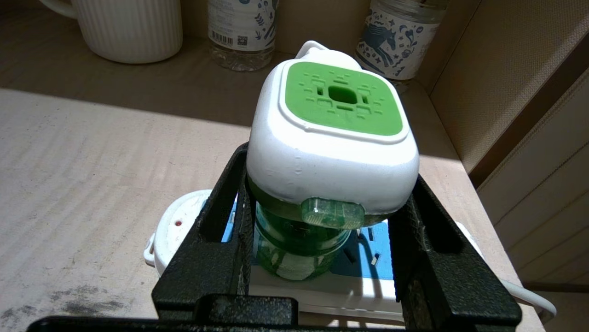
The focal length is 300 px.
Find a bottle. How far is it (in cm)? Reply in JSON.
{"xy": [242, 19], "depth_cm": 25.9}
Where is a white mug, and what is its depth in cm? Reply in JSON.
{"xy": [131, 28], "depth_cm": 25.6}
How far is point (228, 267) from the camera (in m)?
0.07
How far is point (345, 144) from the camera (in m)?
0.07
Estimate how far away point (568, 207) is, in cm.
59.4
